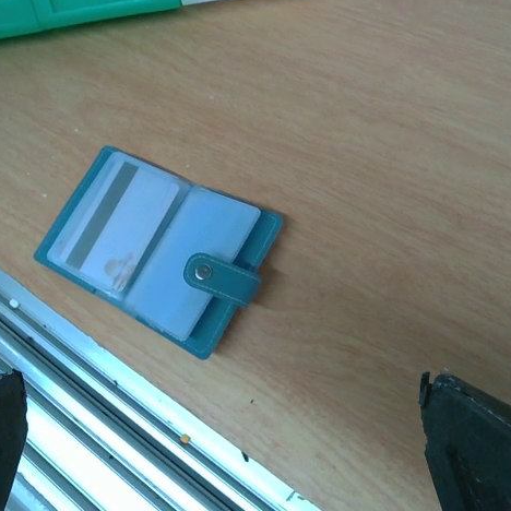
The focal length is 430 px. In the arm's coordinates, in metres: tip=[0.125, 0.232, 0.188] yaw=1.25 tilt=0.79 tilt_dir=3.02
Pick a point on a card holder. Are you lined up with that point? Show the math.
Card holder: at (170, 249)
Going straight down, the gripper lands at: (281, 393)
Offset right in the picture ≈ -0.068 m
Offset up in the picture ≈ 0.091 m
Picture right, in the arm's axes = (cos(yaw), sin(yaw)) = (cos(1.25), sin(1.25)) = (0.315, 0.949)
Picture up, in the arm's axes = (-sin(yaw), cos(yaw)) = (-0.949, 0.315)
Move = offset right * picture right + offset up * picture up = -0.068 * (0.315, 0.949) + 0.091 * (-0.949, 0.315) = (-0.108, -0.036) m
New position = tip + move = (0.125, 0.232) + (-0.108, -0.036) = (0.017, 0.196) m
Distance to move = sqrt((-0.108)^2 + (-0.036)^2) = 0.114 m
Lined up (within 0.02 m)? 0.114 >= 0.02, so no
